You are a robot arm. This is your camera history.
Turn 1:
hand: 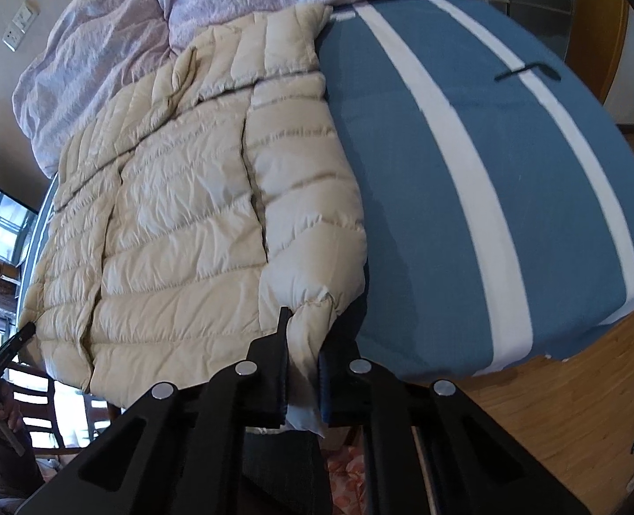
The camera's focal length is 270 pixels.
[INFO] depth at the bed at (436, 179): 17.8 cm
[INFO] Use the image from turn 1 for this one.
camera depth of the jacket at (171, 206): 20.4 cm
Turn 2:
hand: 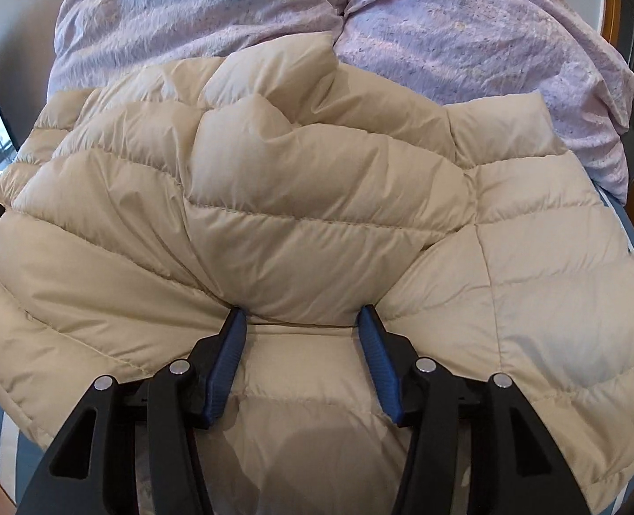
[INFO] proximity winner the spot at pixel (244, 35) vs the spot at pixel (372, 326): the spot at pixel (372, 326)
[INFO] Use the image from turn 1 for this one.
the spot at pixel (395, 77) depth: 22.1 cm
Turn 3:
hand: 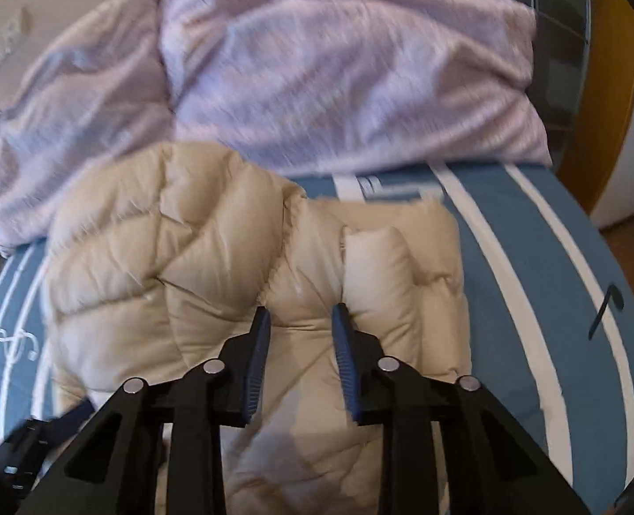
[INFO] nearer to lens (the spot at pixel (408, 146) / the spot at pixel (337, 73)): the spot at pixel (337, 73)
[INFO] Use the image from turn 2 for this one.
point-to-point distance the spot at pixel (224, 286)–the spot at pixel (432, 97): 33.7 cm
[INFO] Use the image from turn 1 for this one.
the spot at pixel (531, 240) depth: 14.4 cm
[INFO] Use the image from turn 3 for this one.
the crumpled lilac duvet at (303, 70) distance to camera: 24.2 cm
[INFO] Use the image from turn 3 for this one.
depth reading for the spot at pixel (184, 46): 22.2 cm
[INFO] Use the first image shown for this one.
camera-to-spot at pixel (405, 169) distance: 18.7 cm
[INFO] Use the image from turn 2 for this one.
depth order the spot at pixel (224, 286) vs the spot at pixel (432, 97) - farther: the spot at pixel (432, 97)
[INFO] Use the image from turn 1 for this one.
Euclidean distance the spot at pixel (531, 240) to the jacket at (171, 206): 27.9 cm
